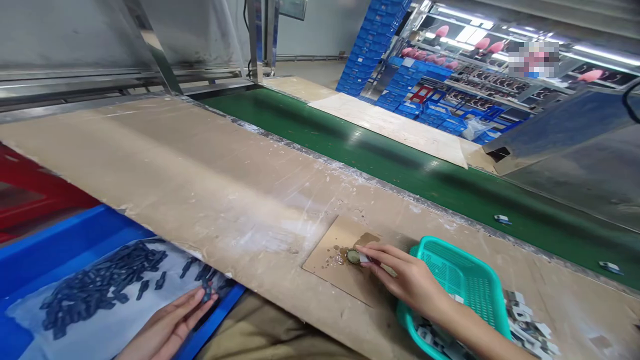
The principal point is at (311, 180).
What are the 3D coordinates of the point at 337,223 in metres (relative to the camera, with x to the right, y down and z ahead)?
(0.058, 0.128, 0.356)

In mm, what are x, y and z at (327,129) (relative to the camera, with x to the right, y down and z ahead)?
(66, -274, 653)

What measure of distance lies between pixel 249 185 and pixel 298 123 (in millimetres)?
453

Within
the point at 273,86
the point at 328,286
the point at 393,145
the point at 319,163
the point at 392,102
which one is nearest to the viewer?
the point at 328,286

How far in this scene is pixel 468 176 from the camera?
0.654 metres

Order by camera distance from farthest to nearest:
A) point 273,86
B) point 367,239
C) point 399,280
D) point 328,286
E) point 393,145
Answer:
point 273,86, point 393,145, point 367,239, point 328,286, point 399,280

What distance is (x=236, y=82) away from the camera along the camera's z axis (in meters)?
0.778

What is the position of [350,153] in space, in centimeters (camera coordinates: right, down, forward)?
(13.7, -12.5, 56.1)

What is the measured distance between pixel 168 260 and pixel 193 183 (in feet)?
0.978

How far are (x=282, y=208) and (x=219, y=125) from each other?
0.417 m

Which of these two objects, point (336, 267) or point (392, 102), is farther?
point (392, 102)

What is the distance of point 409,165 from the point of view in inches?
23.52

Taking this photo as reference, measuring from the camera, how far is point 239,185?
1.214 ft

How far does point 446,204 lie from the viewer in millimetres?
486

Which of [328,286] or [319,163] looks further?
[319,163]

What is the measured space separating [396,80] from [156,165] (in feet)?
10.538

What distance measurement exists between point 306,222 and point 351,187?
0.182 metres

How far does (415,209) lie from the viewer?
0.444 m

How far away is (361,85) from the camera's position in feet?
8.745

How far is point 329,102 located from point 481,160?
883 millimetres

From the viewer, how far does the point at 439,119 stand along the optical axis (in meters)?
2.861

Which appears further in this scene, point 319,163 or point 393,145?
point 393,145

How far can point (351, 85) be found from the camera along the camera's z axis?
2648 mm
